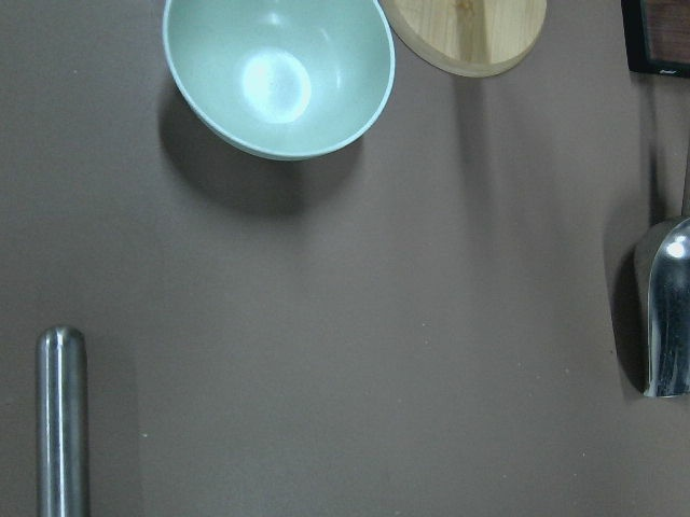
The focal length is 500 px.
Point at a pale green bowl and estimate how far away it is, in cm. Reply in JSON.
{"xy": [288, 78], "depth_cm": 33.2}
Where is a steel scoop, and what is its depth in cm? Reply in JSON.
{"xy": [662, 252], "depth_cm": 37.5}
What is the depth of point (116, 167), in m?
0.303
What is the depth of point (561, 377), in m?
0.379
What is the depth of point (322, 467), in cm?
32.0
